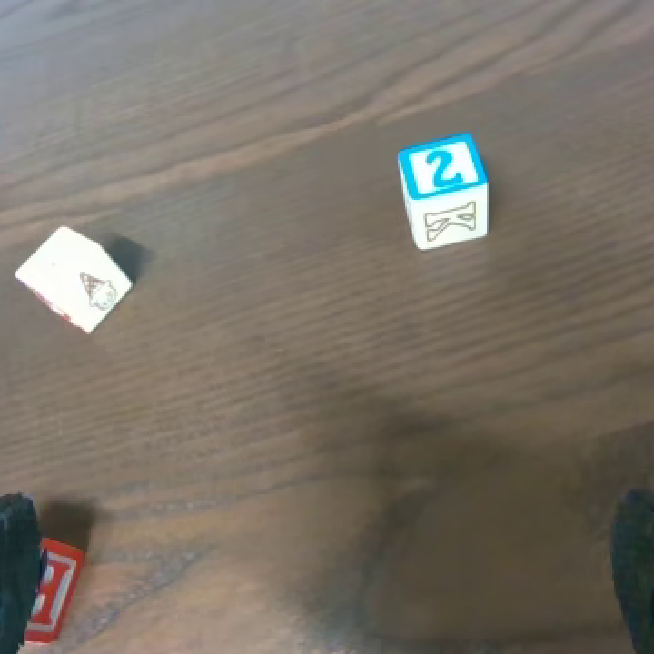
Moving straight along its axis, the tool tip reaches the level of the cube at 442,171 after 156 millimeters.
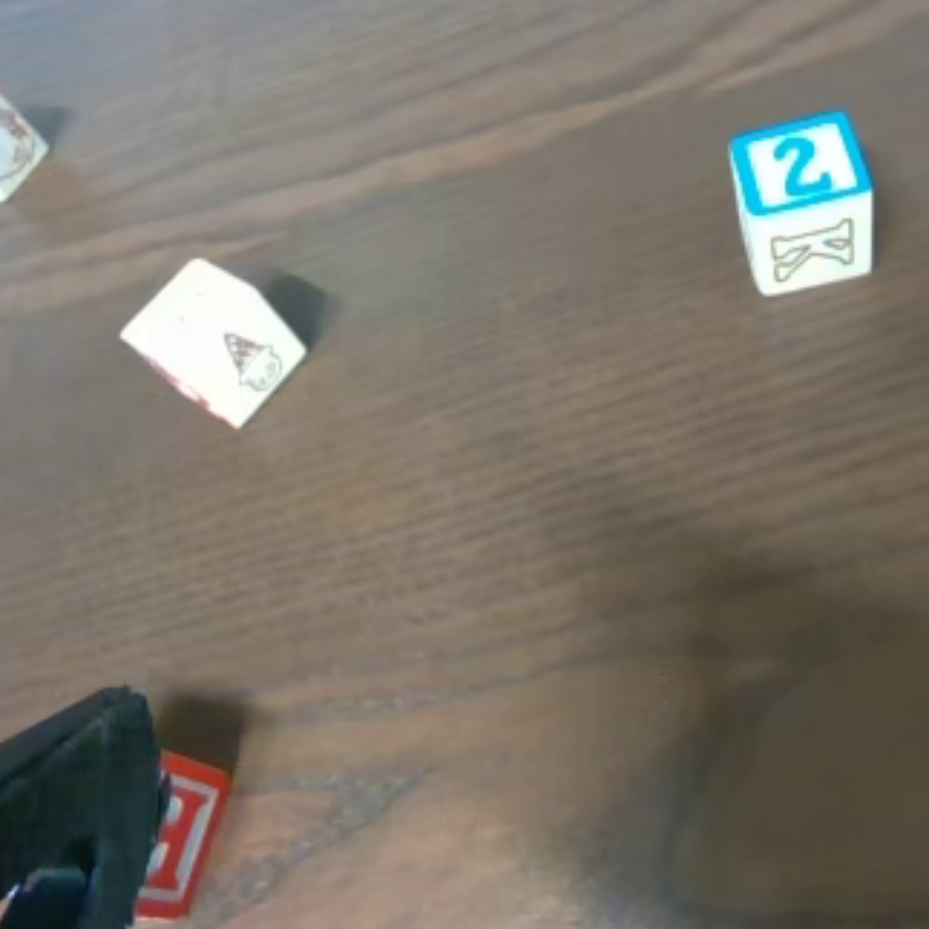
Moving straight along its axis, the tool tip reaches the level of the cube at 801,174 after 155 millimeters.
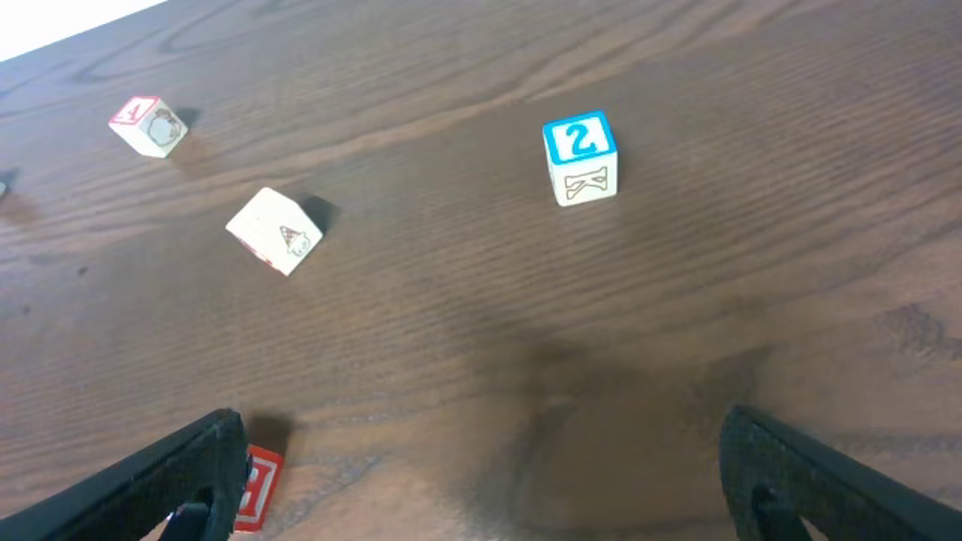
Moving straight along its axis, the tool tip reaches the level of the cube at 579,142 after 156 millimeters.
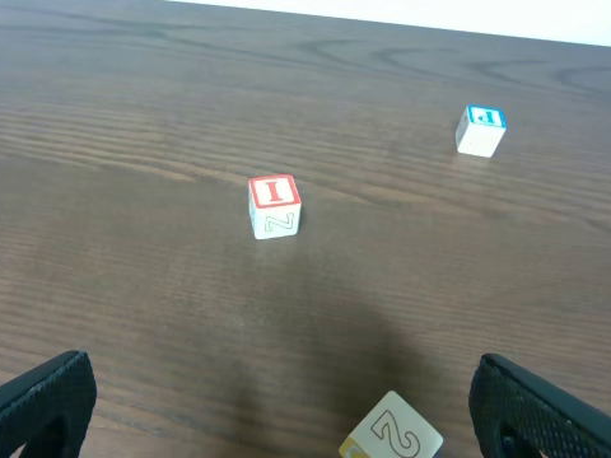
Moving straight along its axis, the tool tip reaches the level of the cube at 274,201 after 176 millimeters.
